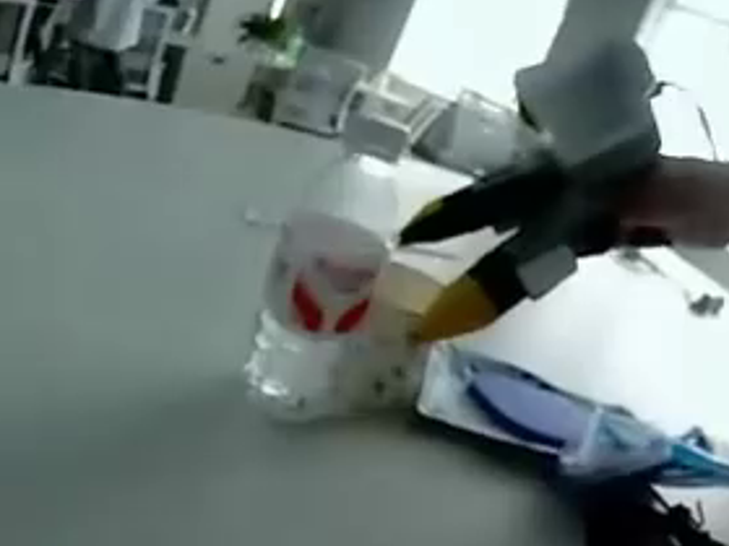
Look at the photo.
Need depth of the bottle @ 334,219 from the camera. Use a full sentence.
Seen from the camera, the bottle @ 334,219 lies at a depth of 27.3 centimetres.
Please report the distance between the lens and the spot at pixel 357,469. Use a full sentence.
The spot at pixel 357,469 sits 29.9 centimetres from the camera.
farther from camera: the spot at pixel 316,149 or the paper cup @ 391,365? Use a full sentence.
For the spot at pixel 316,149 versus the paper cup @ 391,365, the deeper object is the spot at pixel 316,149.
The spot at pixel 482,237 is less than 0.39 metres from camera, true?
No.
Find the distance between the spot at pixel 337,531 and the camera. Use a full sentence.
The spot at pixel 337,531 is at a depth of 25.1 centimetres.
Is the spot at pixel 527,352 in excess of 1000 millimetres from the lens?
No.
